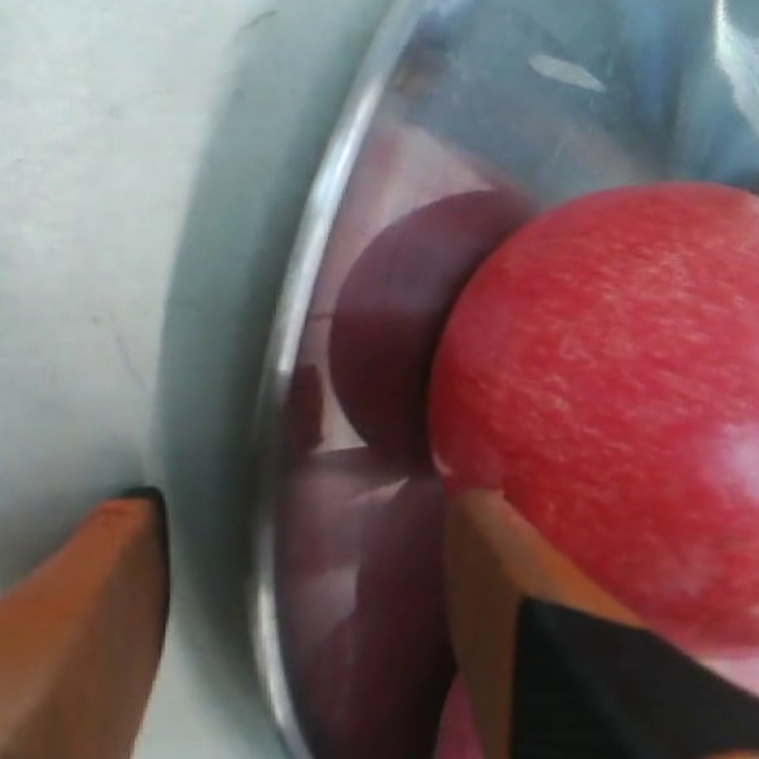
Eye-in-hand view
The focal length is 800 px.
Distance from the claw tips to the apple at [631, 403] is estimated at 5cm.
